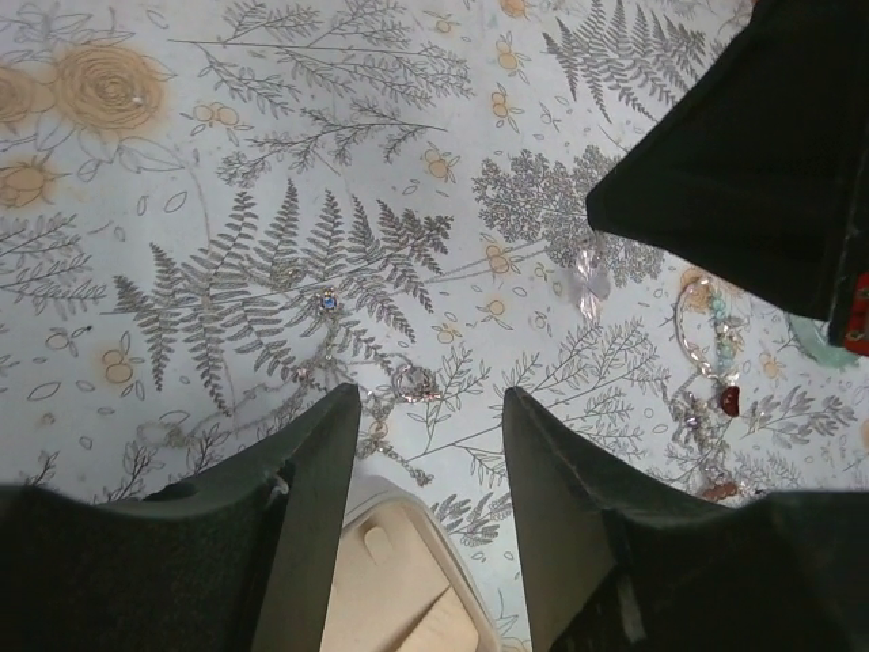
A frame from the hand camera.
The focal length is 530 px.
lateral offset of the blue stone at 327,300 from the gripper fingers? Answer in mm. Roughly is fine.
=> Left 46 millimetres
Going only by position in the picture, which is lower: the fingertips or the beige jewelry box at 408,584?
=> The beige jewelry box at 408,584
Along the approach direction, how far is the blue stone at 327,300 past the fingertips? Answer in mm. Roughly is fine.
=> 84 millimetres
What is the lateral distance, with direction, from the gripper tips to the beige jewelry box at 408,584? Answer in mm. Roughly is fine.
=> Left 7 millimetres
